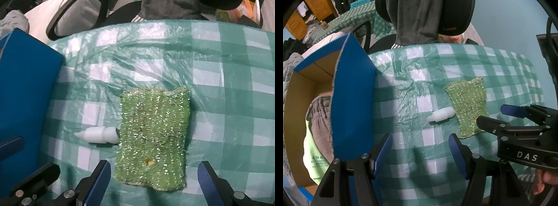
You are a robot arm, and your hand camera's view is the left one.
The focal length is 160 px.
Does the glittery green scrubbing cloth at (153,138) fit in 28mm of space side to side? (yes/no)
no
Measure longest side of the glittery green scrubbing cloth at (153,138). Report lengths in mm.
~107mm
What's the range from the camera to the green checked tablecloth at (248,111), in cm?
~14.5cm
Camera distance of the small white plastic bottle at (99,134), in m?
~0.168m
